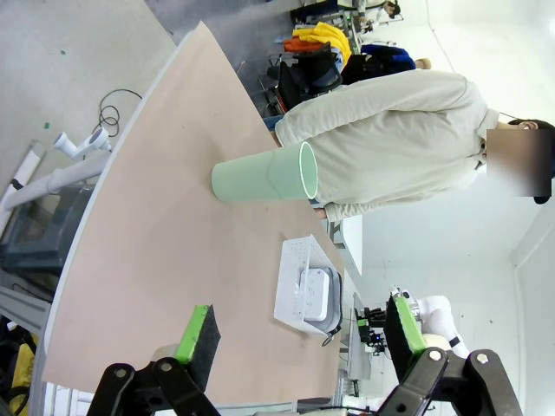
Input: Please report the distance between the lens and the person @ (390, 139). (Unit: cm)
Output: 83 cm from the camera.
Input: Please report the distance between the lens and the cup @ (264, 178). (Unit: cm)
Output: 46 cm from the camera.
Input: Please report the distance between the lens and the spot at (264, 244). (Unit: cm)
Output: 67 cm from the camera.
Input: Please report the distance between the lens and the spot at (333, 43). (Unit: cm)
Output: 260 cm from the camera.
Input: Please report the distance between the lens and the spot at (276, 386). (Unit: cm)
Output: 65 cm from the camera.
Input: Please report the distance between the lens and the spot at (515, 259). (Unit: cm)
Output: 272 cm from the camera.
